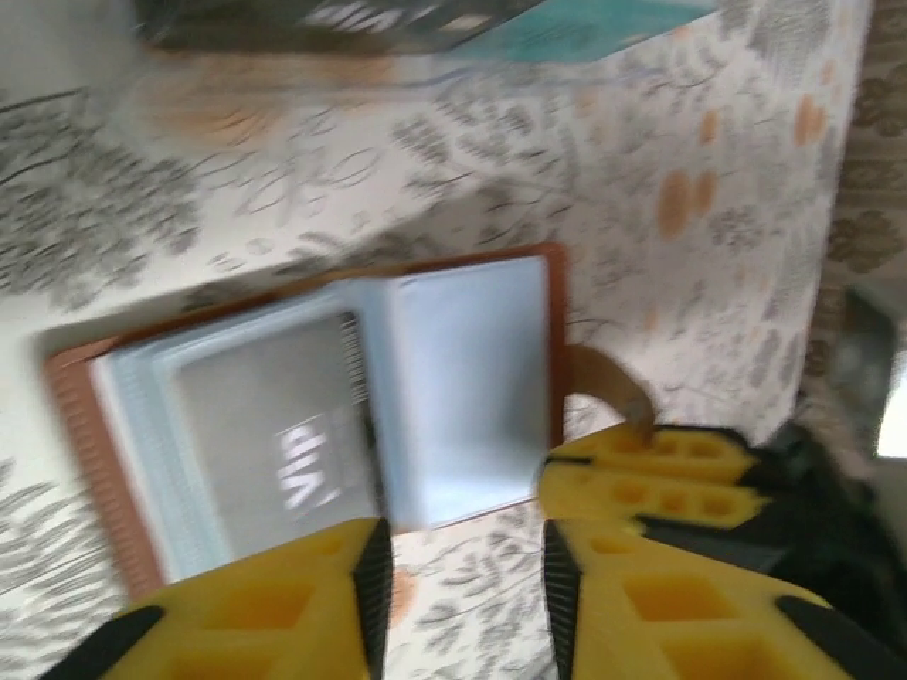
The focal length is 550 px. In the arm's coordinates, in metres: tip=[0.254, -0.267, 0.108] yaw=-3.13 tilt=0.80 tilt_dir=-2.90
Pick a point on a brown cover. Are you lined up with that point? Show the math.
Brown cover: at (67, 369)
Going straight down, the gripper lands at: (249, 408)
Offset right in the image ≈ -0.038 m
Offset up in the image ≈ 0.018 m
Image right, in the arm's axes = (cos(yaw), sin(yaw)) = (cos(-3.13), sin(-3.13)) = (-1.000, -0.012)
Image up, in the arm's axes = (-sin(yaw), cos(yaw)) = (0.012, -1.000)
Move = offset right × image right + offset up × image up = -0.038 × (-1.000, -0.012) + 0.018 × (0.012, -1.000) = (0.038, -0.018) m
Target = tip + move = (0.254, -0.267) + (0.038, -0.018) = (0.292, -0.285) m
Distance to move = √(0.038² + (-0.018)²) = 0.042 m
Lined up (within 0.02 m)? 0.042 ≥ 0.02, so no
